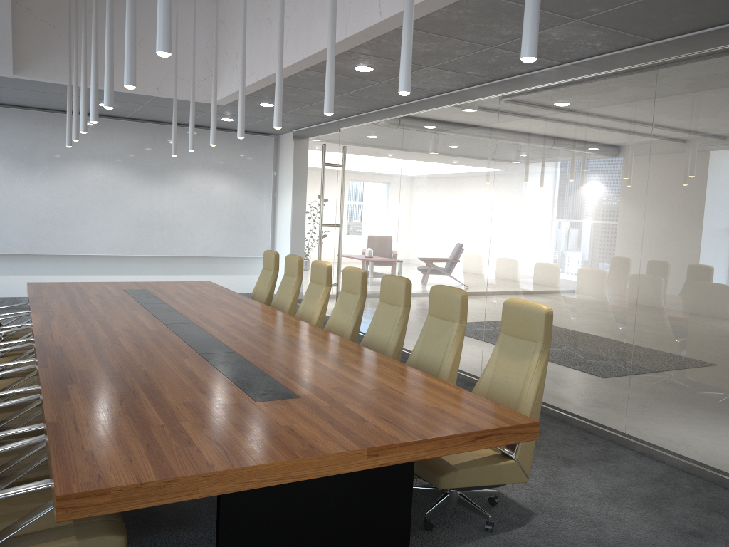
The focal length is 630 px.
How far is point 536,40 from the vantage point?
2689mm

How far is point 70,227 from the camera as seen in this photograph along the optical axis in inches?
443

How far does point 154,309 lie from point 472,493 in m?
3.67

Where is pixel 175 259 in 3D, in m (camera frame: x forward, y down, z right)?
(12.41, -0.27, -3.72)

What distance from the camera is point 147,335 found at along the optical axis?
5047 millimetres

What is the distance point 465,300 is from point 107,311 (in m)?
3.46

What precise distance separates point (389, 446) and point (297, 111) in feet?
25.7

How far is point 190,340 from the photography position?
4937mm

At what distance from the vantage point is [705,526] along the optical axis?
417cm

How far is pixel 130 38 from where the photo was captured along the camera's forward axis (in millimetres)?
3767

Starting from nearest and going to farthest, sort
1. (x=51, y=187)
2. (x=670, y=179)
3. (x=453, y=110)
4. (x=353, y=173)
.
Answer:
(x=670, y=179)
(x=453, y=110)
(x=353, y=173)
(x=51, y=187)

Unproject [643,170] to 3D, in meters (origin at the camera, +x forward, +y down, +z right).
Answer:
(5.44, -0.89, 2.41)

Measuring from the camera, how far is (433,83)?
7.37 m

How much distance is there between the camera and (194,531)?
3.78 meters

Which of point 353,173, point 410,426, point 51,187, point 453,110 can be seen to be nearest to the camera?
point 410,426

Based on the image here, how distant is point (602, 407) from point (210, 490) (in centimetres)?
437

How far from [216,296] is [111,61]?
335cm

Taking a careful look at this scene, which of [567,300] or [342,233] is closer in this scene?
[567,300]

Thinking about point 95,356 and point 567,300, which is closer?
point 95,356

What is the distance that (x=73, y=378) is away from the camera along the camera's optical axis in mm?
3705

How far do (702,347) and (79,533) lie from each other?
4529mm

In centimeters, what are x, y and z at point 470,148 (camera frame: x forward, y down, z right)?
(751, -149, 127)

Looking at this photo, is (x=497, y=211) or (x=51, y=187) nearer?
(x=497, y=211)
